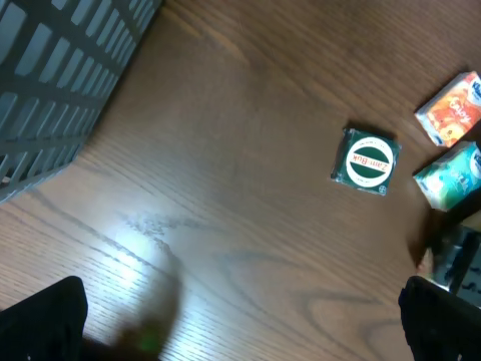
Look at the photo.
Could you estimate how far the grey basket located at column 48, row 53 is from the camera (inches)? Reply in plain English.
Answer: The camera sees the grey basket located at column 48, row 53 at a depth of 6.8 in.
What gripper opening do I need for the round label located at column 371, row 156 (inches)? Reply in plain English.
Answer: To fit around the round label located at column 371, row 156, the fingers should spread 2.1 in.
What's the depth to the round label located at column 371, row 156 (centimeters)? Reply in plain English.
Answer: The round label located at column 371, row 156 is at a depth of 36.3 cm.
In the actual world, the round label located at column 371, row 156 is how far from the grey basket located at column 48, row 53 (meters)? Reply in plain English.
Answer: The distance of the round label located at column 371, row 156 from the grey basket located at column 48, row 53 is about 0.316 m.
